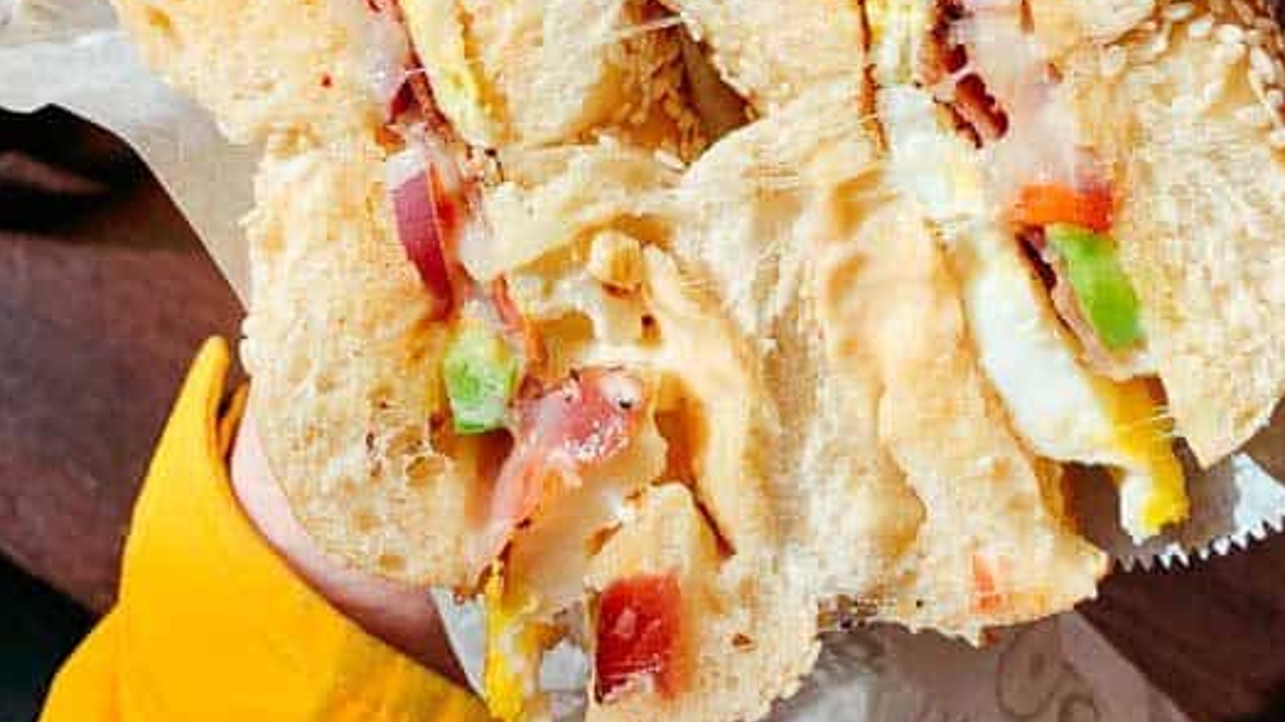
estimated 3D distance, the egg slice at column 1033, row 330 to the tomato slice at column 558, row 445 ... 0.05m
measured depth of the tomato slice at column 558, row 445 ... 0.33m
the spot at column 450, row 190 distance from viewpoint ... 0.34m
